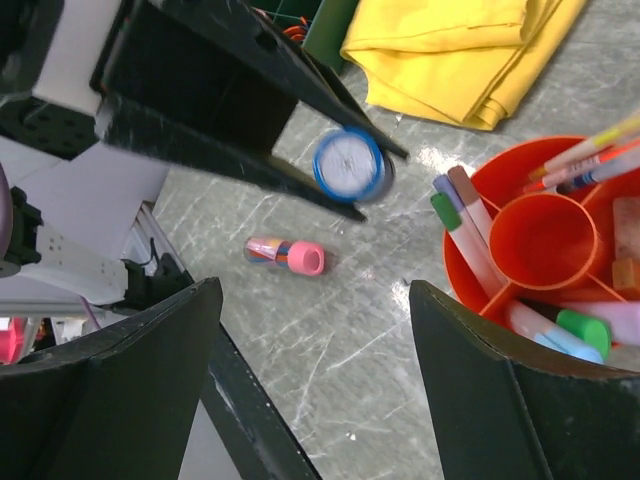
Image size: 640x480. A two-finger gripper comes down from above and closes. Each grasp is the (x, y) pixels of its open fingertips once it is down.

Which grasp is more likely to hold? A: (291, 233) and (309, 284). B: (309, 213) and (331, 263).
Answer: A

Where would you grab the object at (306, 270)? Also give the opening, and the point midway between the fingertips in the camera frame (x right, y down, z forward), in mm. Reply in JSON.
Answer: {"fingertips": [[285, 275], [292, 234]], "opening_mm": 57, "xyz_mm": [-54, 24, 549]}

